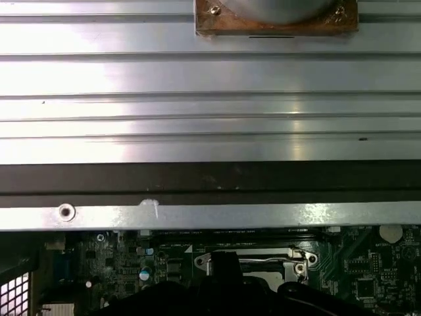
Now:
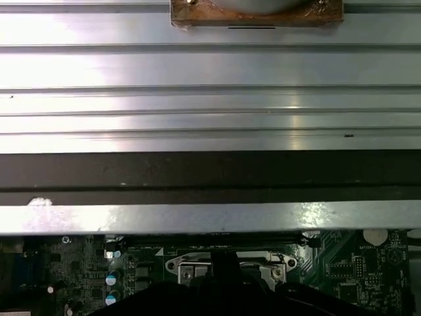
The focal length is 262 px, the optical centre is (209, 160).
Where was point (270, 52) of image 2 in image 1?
[288, 60]
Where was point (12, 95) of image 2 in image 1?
[44, 101]
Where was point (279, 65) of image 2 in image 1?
[297, 72]
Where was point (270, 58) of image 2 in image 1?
[289, 66]
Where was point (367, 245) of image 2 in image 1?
[383, 243]
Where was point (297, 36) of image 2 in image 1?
[313, 45]
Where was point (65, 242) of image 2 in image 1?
[100, 240]
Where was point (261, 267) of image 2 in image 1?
[285, 263]
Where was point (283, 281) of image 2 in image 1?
[305, 276]
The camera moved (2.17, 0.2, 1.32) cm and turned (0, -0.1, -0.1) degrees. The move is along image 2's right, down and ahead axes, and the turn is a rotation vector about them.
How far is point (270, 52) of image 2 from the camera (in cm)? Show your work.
Match in image 1: (288, 60)
Lens distortion: small
With the camera's turn undone = (288, 60) rotated by (0, 0.1, 0.1) degrees = (289, 60)
Parallax in x = 289 − 270 = 19 px
Pixels from centre = 289 − 209 = 80 px
Depth = (focal length × move right − pixels from centre × move ahead) ÷ parallax = (262 × 2.17 − 80 × 1.32) ÷ 19 = (568.54 − 105.6) ÷ 19 = 462.94 ÷ 19 = 24.4 cm
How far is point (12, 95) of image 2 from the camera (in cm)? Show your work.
Match in image 1: (44, 101)
Lens distortion: small
With the camera's turn undone = (44, 101) rotated by (0, 0.1, 0.1) degrees = (45, 101)
Parallax in x = 45 − 12 = 33 px
Pixels from centre = 45 − 209 = -164 px
Depth = (focal length × move right − pixels from centre × move ahead) ÷ parallax = (262 × 2.17 − (-164) × 1.32) ÷ 33 = (568.54 − (-216.48)) ÷ 33 = 785.02 ÷ 33 = 23.8 cm
